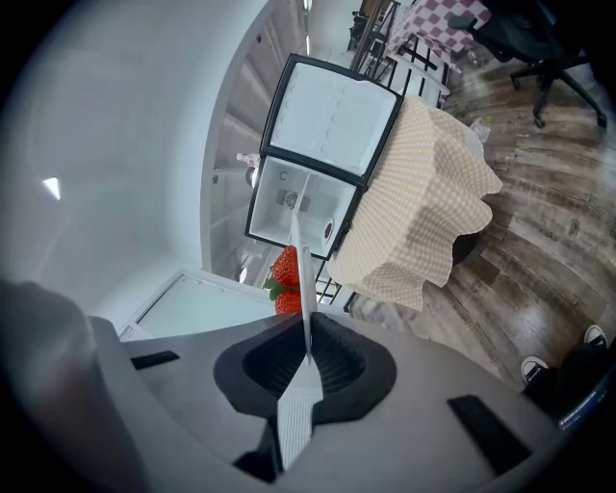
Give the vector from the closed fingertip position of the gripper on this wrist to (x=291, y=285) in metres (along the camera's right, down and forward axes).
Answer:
(-0.013, -0.012, 0.037)

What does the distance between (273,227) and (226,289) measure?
1302 mm

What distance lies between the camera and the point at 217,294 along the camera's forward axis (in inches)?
59.04

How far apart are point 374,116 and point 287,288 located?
0.56 metres

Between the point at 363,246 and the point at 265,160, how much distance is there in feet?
1.65

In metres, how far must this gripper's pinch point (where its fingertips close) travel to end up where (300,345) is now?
0.02

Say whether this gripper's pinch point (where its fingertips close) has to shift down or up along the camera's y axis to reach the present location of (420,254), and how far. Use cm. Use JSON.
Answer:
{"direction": "up", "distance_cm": 2.9}

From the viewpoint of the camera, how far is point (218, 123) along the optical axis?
1.06 m

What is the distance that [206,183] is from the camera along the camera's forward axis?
4.270 feet

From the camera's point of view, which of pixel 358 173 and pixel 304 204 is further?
pixel 304 204

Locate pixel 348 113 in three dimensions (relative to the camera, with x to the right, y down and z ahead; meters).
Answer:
(0.126, -0.435, 0.373)

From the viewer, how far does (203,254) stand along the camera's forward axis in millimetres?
1614

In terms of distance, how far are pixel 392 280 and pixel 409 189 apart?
274mm

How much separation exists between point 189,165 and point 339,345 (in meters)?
1.89

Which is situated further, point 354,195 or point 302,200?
point 302,200

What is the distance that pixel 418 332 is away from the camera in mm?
720

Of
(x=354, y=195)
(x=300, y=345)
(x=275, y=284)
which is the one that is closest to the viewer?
(x=300, y=345)

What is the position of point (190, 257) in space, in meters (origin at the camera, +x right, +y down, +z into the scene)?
(-1.585, 0.167, 1.589)

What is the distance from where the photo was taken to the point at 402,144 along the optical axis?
353 mm

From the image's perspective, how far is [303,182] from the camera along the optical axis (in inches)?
29.15

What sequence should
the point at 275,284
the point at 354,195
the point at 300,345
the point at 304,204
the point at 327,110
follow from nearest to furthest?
the point at 300,345, the point at 275,284, the point at 327,110, the point at 354,195, the point at 304,204

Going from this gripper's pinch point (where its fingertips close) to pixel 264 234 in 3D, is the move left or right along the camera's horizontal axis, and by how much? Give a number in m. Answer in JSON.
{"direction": "left", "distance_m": 0.225}

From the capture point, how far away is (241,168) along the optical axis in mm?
3564

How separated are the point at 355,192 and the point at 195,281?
6.454ft

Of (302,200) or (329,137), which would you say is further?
(302,200)

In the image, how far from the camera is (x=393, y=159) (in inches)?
15.64

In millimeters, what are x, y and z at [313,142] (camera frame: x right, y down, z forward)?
(9, -353, 443)
